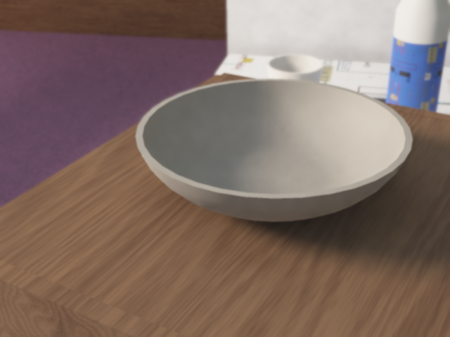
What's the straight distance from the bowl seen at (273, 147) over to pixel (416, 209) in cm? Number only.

7.9

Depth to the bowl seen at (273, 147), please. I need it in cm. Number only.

32.5

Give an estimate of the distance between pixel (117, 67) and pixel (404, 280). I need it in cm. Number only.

349.8

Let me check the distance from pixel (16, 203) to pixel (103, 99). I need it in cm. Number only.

298.4

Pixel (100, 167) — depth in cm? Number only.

31.8

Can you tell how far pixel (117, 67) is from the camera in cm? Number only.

361.6

